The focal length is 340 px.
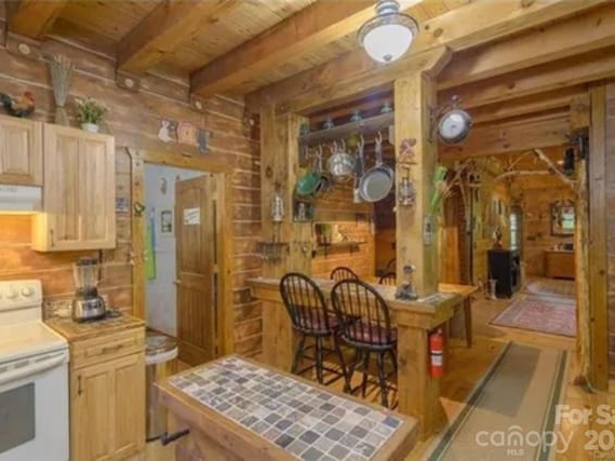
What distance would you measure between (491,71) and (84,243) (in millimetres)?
3089

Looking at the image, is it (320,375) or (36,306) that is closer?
(36,306)

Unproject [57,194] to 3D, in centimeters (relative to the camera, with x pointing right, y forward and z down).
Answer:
(-153, 217, -22)

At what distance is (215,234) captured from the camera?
134 inches

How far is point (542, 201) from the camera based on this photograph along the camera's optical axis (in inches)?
377

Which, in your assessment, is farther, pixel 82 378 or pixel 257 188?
pixel 257 188

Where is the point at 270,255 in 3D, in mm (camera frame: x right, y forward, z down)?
(-348, 3320, 238)

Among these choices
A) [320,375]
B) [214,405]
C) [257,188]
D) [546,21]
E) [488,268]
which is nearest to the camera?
[214,405]

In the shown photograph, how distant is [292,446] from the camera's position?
0.92 metres

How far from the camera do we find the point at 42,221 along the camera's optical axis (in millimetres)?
2167

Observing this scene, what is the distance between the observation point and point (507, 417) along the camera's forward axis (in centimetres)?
253

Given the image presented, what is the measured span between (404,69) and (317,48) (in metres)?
0.63

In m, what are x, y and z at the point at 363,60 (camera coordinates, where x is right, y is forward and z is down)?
(0.43, 2.58, -1.28)

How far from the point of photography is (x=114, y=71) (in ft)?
8.70

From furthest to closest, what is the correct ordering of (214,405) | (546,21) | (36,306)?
(36,306), (546,21), (214,405)

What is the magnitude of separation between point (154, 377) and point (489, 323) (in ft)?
15.1

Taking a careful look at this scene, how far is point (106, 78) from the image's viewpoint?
2617 millimetres

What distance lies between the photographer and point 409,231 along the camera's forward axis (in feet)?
7.91

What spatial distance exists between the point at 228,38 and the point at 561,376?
419 cm

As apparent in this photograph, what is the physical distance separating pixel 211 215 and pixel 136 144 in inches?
37.8

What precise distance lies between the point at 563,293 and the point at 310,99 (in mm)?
7219

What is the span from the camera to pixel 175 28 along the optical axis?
2.10 m

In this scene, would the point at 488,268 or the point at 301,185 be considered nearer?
the point at 301,185
